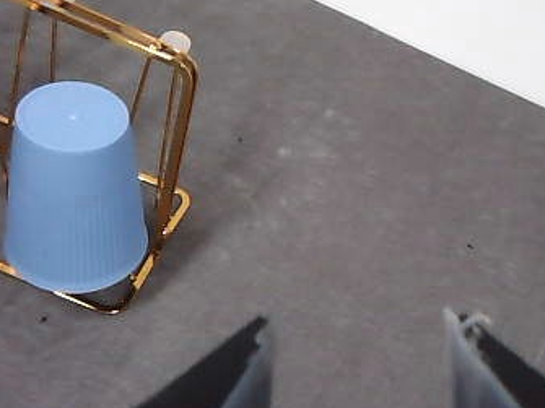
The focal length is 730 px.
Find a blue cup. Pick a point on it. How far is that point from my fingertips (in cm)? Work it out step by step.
Where the fingertips would meet: at (373, 334), depth ≈ 13.4 cm
Blue cup: at (77, 234), depth ≈ 40.8 cm
Ahead = object depth - fingertip depth = 40.8 - 13.4 = 27.4 cm
Right of the fingertips ≈ -16.5 cm
Down from the fingertips ≈ -0.2 cm
Straight-line distance = sqrt(ahead^2 + right^2 + down^2) = sqrt(27.4^2 + (-16.5)^2 + (-0.2)^2) = 32.0 cm
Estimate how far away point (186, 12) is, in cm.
74.5
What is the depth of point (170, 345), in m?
0.480
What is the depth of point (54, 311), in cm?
46.8
